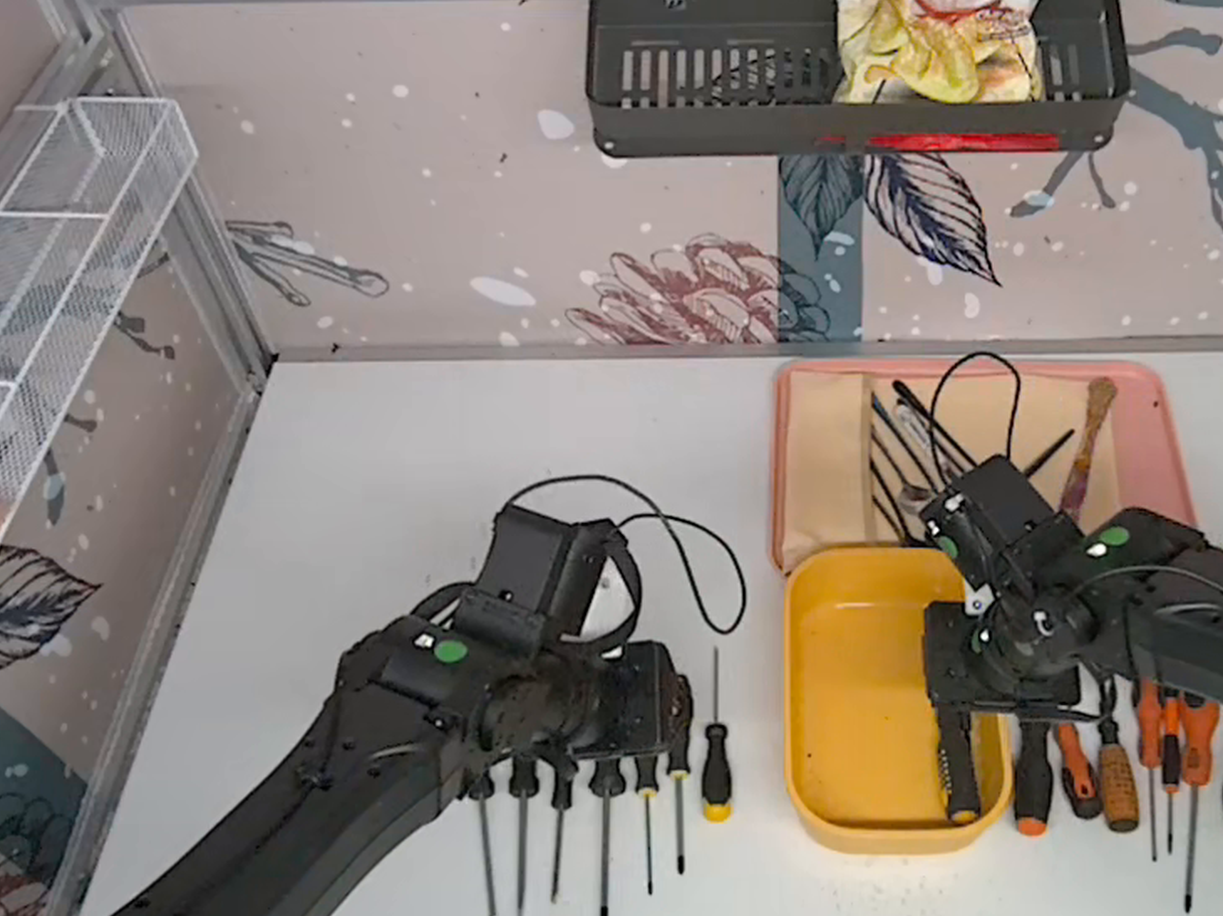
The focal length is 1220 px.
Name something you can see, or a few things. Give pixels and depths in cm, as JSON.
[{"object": "green black handle screwdriver", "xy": [607, 786], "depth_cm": 91.7}, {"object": "black yellow screwdriver in box", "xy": [647, 767], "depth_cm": 93.6}, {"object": "black orange stubby screwdriver", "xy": [1034, 787], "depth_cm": 90.9}, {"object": "black ribbed handle screwdriver", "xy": [562, 797], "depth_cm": 92.1}, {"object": "large yellow black screwdriver", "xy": [681, 757], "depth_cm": 94.3}, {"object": "amber handle black screwdriver", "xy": [1119, 802], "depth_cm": 90.5}]
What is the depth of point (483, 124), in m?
1.092
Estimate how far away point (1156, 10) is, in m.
1.022
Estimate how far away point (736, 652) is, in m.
1.005
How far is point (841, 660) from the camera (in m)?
1.005
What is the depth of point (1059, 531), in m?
0.697
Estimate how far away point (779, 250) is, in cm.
121.5
